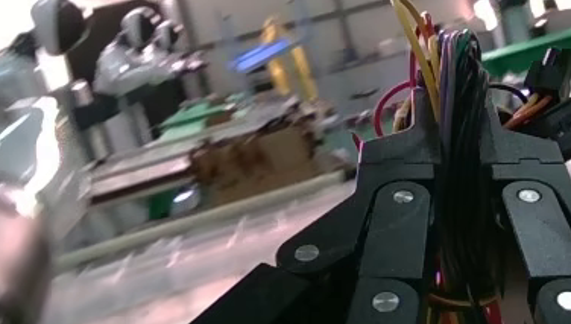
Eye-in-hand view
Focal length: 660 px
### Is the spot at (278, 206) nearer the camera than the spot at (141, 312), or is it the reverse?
spot at (141, 312)

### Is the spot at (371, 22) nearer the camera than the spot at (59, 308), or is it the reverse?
spot at (59, 308)

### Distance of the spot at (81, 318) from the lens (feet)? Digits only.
4.4

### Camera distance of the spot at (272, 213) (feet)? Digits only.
5.0

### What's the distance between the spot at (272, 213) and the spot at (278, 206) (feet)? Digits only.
0.1

